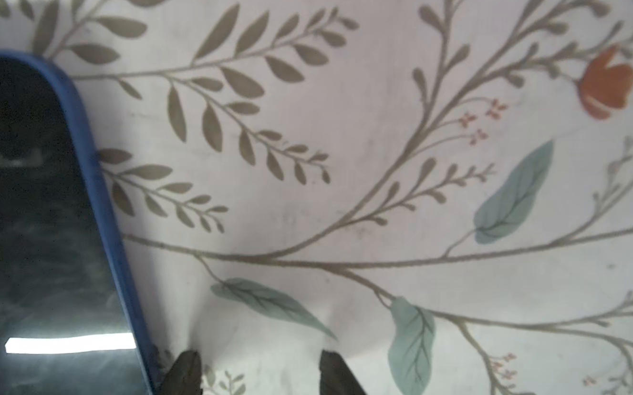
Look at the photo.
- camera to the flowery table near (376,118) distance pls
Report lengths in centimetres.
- Depth: 8.6 centimetres.
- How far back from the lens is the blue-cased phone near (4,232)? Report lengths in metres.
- The blue-cased phone near (4,232) sits about 0.066 metres away.
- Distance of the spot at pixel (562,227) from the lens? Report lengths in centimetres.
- Its depth is about 10.9 centimetres.
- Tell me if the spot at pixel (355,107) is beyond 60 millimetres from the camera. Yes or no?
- Yes
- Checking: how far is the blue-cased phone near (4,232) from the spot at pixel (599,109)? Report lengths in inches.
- That's roughly 6.2 inches.
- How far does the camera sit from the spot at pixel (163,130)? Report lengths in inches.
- About 2.9 inches from the camera.
